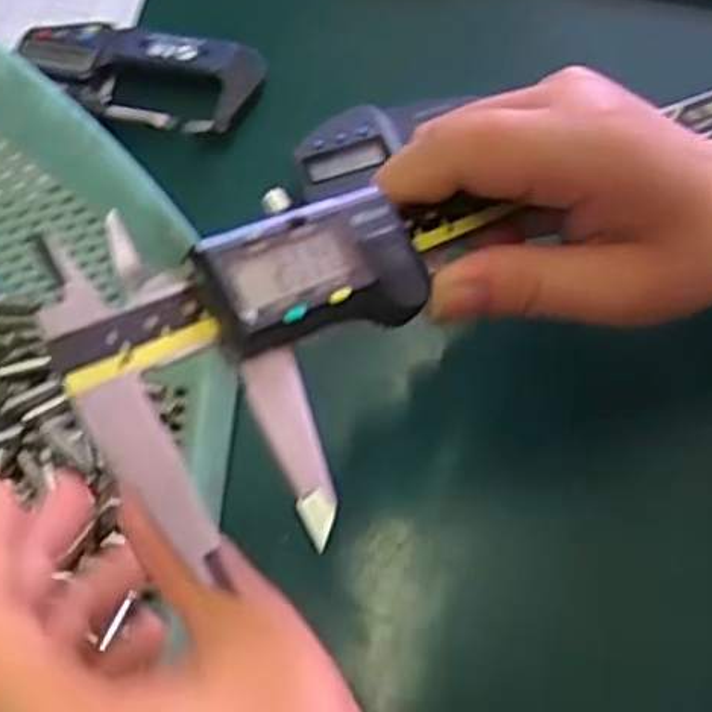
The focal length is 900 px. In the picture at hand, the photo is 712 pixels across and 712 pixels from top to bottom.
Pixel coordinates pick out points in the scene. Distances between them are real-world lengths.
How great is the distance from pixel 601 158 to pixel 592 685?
0.23 m

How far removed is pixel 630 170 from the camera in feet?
0.76

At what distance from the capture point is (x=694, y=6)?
1.301 ft

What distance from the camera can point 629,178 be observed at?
0.23m

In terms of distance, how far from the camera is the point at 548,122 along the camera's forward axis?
23.1 cm

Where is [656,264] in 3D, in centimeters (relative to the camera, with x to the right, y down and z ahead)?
(7.9, -2.5, 24.3)

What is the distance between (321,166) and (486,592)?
18.6 centimetres

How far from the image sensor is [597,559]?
387 mm

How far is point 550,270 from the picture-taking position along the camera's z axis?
0.24 meters

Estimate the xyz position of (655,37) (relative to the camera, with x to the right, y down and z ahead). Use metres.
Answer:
(0.141, -0.151, 0.416)

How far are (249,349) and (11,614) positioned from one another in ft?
0.26

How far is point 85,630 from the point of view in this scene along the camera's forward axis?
0.24 m

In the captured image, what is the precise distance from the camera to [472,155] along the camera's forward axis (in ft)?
0.76

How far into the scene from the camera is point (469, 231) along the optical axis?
256 millimetres

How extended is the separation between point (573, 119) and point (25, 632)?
0.18m

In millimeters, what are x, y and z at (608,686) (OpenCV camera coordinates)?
(96, 124, 378)
